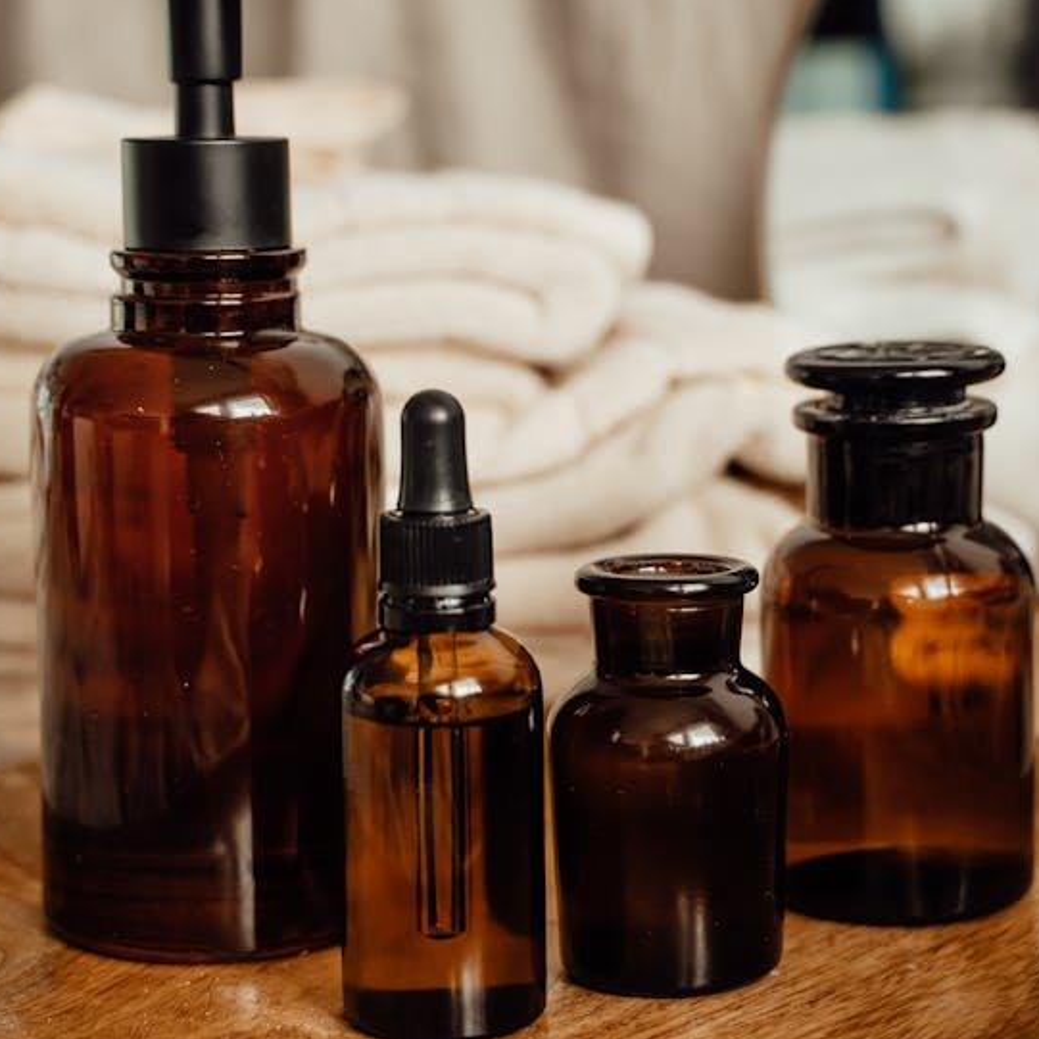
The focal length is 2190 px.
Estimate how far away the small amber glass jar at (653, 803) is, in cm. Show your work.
Opposite edges: (667, 554), (667, 999)
Physical size ≈ 9.8 cm
Size in the image = 999 - 554 = 445 px
Distance from the camera = focal length · physical size / size in the image = 2190 · 9.8 / 445 = 48.2 cm
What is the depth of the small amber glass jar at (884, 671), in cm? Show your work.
Opposite edges: (902, 341), (902, 928)
Physical size ≈ 14.3 cm
Size in the image = 928 - 341 = 587 px
Distance from the camera = focal length · physical size / size in the image = 2190 · 14.3 / 587 = 53.4 cm
